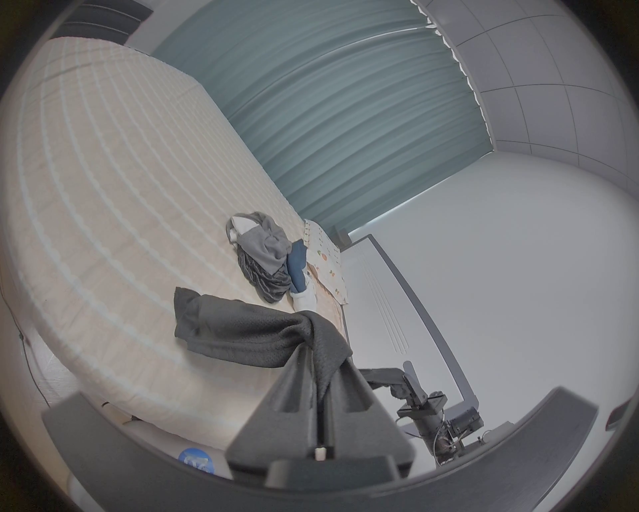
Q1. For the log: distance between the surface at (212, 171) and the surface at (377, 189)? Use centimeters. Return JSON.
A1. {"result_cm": 154.0}

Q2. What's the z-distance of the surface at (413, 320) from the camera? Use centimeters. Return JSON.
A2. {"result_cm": 73.7}

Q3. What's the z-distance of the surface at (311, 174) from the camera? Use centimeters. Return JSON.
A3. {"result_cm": 157.6}

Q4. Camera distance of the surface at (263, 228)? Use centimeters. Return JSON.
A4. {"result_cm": 56.4}

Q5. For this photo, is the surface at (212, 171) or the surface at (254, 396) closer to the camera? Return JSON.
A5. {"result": "surface at (254, 396)"}

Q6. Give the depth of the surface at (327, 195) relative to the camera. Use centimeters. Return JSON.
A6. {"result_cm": 169.3}

